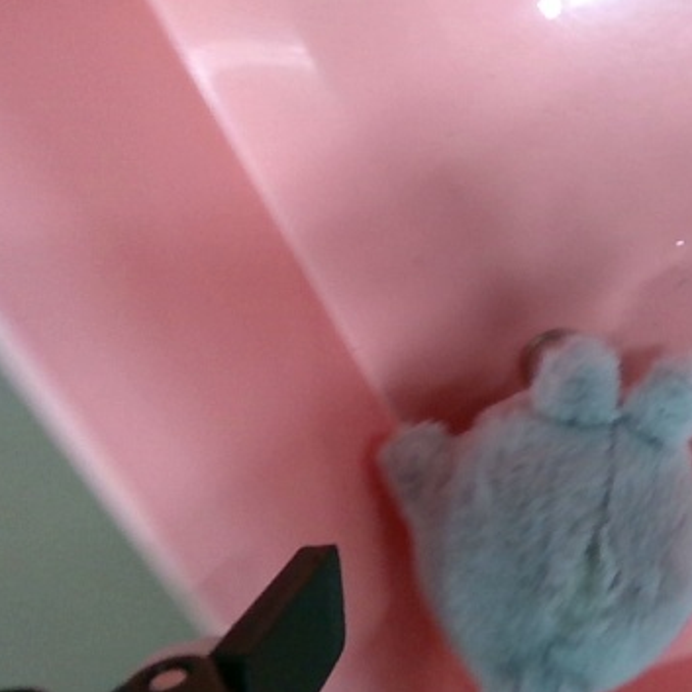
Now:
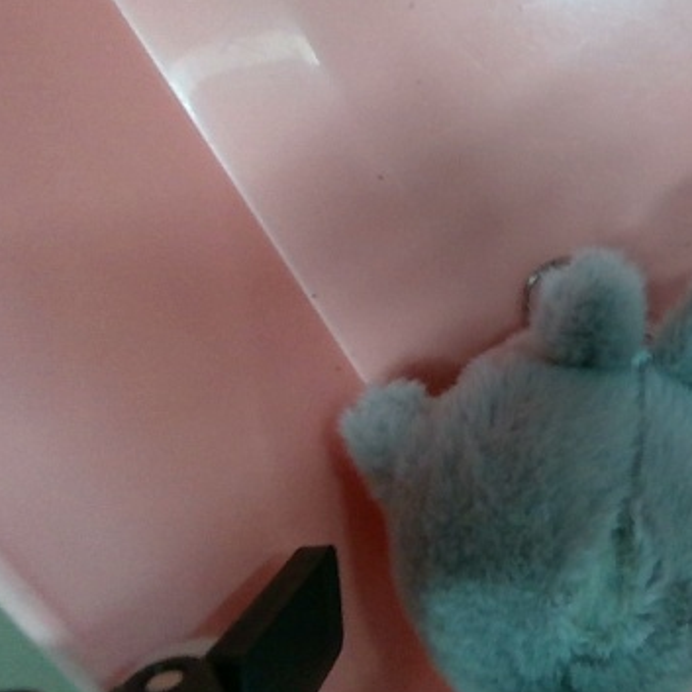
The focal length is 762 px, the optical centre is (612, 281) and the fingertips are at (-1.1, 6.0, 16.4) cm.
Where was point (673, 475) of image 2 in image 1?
[632, 509]
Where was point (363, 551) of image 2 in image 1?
[393, 553]
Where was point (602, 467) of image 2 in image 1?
[580, 501]
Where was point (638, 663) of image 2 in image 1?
[601, 646]
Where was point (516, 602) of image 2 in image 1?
[512, 599]
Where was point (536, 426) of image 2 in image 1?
[532, 468]
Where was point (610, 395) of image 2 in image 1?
[589, 447]
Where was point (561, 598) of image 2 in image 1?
[545, 597]
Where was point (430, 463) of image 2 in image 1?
[450, 492]
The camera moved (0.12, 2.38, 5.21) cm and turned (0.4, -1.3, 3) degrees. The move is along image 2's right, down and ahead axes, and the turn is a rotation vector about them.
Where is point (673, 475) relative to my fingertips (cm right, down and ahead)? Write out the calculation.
Same point in image 1: (632, 509)
Lens distortion: small
Corrected for the turn = (632, 509) rotated by (-0.4, 1.3, -3) degrees = (661, 513)
Disparity in y = 513 − 475 = 38 px
Pixels from centre = 513 − 281 = 232 px
Depth = (focal length × move down − pixels from centre × move ahead) / disparity = (762 × 2.38 − 232 × 5.21) / 38 = (1813.56 − 1208.72) / 38 = 604.84 / 38 = 15.9 cm
Right of the camera = (x − centre x) × depth / focal length = (673 − 612) × 15.9 / 762 = 1.3 cm
Down from the camera = (y − centre y) × depth / focal length = (475 − 281) × 15.9 / 762 = 4.0 cm
From the fingertips = (right, down, depth) − fingertips = (1.3, 4.0, 15.9) − (-1.1, 6.0, 16.4) = (2.4, -2.0, -0.5) cm
Is that point where the fingertips would close? no
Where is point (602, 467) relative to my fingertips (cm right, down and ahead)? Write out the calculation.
Same point in image 1: (580, 501)
Lens distortion: small
Corrected for the turn = (580, 501) rotated by (-0.4, 1.3, -3) degrees = (609, 508)
Disparity in y = 508 − 467 = 41 px
Pixels from centre = 508 − 281 = 227 px
Depth = (focal length × move down − pixels from centre × move ahead) / disparity = (762 × 2.38 − 227 × 5.21) / 41 = (1813.56 − 1182.67) / 41 = 630.89 / 41 = 15.4 cm
Right of the camera = (x − centre x) × depth / focal length = (602 − 612) × 15.4 / 762 = -0.2 cm
Down from the camera = (y − centre y) × depth / focal length = (467 − 281) × 15.4 / 762 = 3.8 cm
From the fingertips = (right, down, depth) − fingertips = (-0.2, 3.8, 15.4) − (-1.1, 6.0, 16.4) = (0.9, -2.2, -1.0) cm
Is that point where the fingertips would close? no
